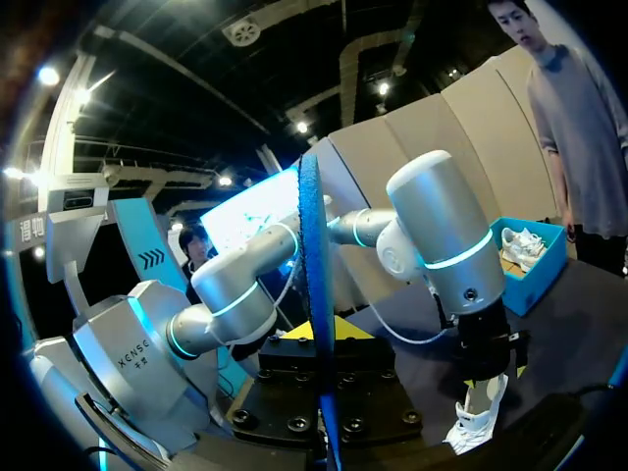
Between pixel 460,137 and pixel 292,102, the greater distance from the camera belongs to pixel 292,102.
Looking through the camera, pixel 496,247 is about 0.6 feet away.
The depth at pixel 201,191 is 16.3 feet.
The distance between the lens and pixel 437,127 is 5.7 feet.
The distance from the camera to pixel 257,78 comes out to 9.9 feet.
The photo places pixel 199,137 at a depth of 12.1 feet.
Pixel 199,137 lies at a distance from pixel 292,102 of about 7.9 feet.
